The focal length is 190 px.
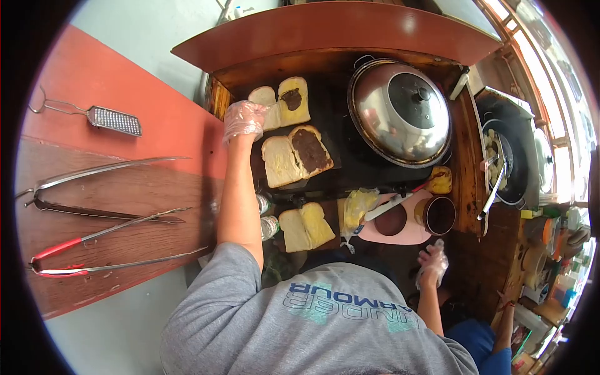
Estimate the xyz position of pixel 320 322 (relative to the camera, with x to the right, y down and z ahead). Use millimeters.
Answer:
(14, 175, 219)

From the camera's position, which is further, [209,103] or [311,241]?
[311,241]

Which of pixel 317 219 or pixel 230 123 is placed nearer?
pixel 230 123

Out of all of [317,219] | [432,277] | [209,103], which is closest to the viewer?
[432,277]

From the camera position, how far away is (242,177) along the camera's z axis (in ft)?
1.303

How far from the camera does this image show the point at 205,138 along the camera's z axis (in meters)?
0.462

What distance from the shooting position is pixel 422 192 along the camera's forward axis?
0.643 meters

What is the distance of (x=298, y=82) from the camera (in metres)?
0.512

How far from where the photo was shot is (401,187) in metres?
0.588

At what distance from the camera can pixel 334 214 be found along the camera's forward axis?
686mm

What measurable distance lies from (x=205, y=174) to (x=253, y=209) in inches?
7.17

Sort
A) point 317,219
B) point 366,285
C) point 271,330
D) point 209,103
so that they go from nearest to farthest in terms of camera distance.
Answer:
point 271,330, point 366,285, point 209,103, point 317,219

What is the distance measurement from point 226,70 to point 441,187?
83.5cm

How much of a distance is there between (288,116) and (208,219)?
1.199 ft

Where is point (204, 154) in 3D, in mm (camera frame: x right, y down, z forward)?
(-288, -108, 460)

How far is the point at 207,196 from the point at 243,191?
14.2 centimetres

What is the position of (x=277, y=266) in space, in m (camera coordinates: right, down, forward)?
(-0.163, 0.359, 0.902)

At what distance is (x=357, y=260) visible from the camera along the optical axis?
4.049 ft

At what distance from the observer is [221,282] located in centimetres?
24.5

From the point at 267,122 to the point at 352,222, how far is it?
42.4cm

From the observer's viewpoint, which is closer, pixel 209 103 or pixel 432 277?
pixel 432 277

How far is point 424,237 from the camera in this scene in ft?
2.106

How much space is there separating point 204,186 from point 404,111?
0.525 m
